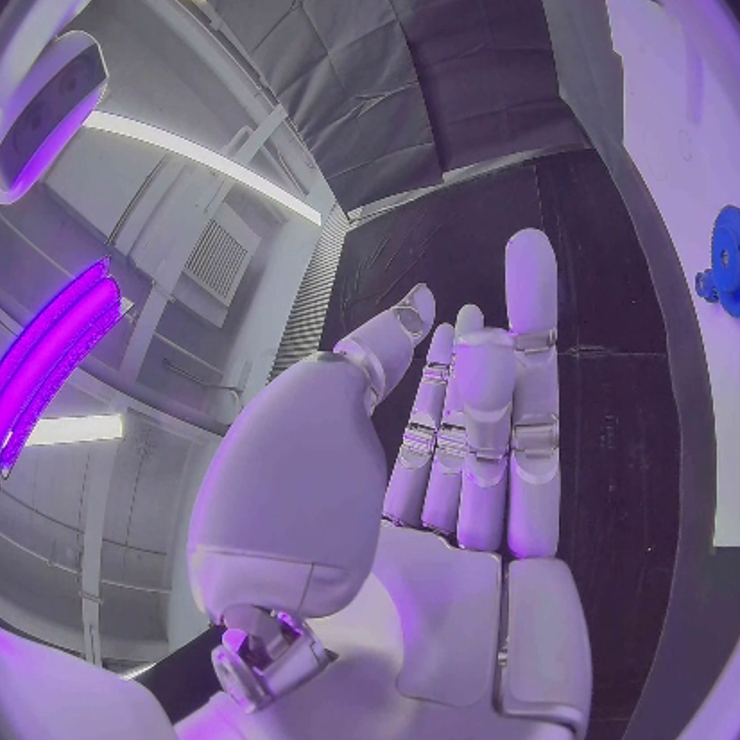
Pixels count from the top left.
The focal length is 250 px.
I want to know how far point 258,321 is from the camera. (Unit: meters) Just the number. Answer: 1.78
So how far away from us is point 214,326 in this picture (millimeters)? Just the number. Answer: 1621
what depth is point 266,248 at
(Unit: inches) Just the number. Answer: 76
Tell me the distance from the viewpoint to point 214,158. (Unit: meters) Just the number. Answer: 1.07
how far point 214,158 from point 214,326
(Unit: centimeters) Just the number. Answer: 96
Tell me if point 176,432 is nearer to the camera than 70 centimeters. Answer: no
